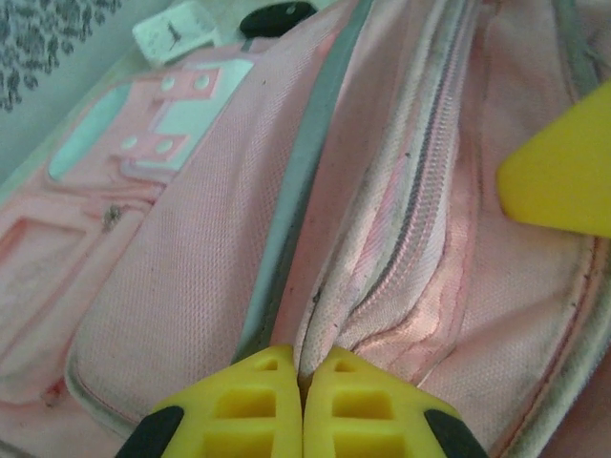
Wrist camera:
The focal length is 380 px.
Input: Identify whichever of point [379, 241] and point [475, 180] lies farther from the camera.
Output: Farther: point [475, 180]
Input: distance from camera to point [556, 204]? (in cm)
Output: Depth: 8.7 cm.
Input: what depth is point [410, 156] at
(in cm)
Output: Depth: 9.4 cm.
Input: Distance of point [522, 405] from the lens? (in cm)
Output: Its depth is about 9.0 cm.
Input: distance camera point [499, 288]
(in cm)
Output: Maybe 10.4 cm.
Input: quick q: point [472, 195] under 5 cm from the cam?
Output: no
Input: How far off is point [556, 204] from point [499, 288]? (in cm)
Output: Approximately 2.8 cm.
